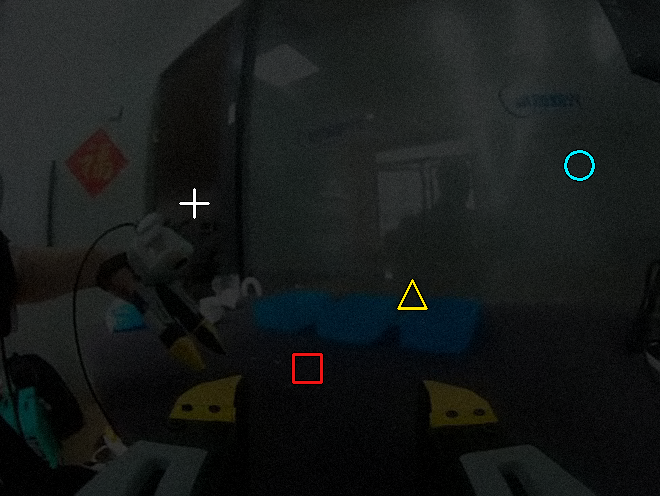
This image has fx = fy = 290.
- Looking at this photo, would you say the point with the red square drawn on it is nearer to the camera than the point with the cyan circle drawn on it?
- Yes.
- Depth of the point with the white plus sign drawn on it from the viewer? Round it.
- 138 centimeters.
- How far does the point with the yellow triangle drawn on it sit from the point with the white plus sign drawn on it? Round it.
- 118 centimeters.
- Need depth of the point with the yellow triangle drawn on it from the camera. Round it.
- 76 centimeters.
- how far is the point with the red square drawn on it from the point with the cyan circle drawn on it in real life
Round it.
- 76 centimeters.
